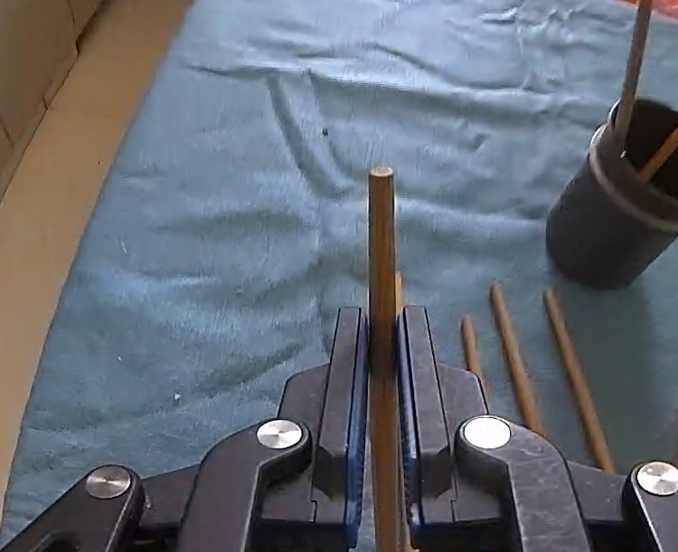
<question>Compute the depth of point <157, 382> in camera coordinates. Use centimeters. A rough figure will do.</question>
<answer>28 cm.</answer>
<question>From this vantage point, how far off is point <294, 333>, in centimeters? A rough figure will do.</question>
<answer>30 cm.</answer>
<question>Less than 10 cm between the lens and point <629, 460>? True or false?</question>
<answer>False.</answer>
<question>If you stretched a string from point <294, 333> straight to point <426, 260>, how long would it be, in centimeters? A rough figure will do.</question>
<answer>9 cm.</answer>
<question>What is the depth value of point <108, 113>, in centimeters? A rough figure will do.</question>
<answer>126 cm.</answer>
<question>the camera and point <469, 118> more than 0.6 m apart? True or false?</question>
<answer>False.</answer>
